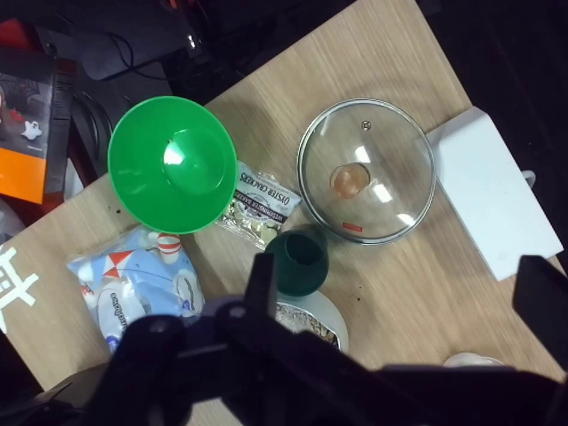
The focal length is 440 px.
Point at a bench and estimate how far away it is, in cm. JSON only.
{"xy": [413, 316], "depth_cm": 57.7}
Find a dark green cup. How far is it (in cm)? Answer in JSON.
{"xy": [302, 274], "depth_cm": 50.8}
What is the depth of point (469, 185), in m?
0.478
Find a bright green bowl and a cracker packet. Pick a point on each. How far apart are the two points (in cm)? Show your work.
Bright green bowl: pixel (173, 166), depth ≈ 57.4 cm
Cracker packet: pixel (257, 205), depth ≈ 55.7 cm
Difference in the image plane ≈ 12.3 cm
Depth difference = 57.4 - 55.7 = 1.7 cm
Straight-line distance = √(difference in the image plane² + depth difference²) = √(12.3² + 1.7²) = 12.4 cm
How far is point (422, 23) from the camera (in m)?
0.509
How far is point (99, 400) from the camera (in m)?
0.084
